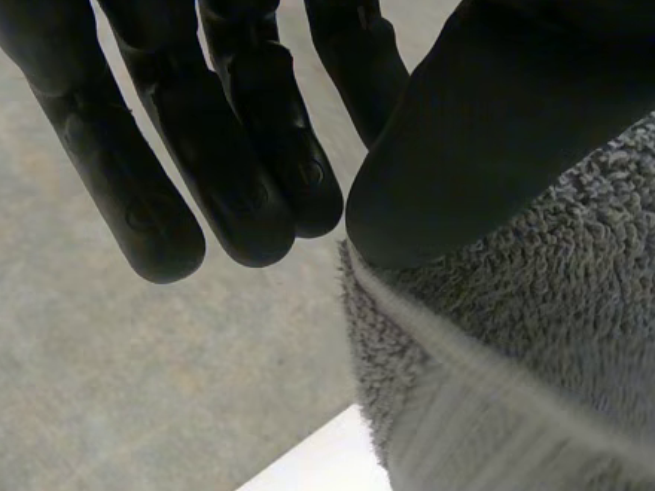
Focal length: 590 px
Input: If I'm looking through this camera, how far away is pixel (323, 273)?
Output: 71.6 cm
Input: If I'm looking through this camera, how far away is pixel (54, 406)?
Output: 64.8 cm
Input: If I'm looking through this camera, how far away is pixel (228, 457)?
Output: 70.1 cm
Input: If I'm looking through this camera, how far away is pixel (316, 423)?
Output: 72.4 cm
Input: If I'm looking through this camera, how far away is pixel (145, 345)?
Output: 66.8 cm
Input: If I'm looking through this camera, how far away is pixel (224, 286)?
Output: 68.6 cm
